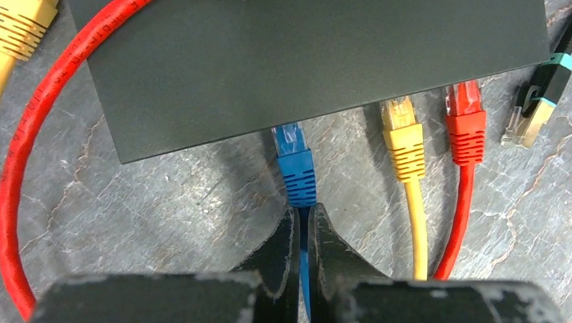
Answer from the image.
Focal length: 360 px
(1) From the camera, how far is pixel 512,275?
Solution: Roughly 16.3 cm
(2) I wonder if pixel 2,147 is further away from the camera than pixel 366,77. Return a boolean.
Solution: True
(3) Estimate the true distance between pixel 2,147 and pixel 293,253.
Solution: Roughly 12.5 cm
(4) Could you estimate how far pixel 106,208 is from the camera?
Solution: Roughly 14.8 cm
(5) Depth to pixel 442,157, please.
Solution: Roughly 15.3 cm
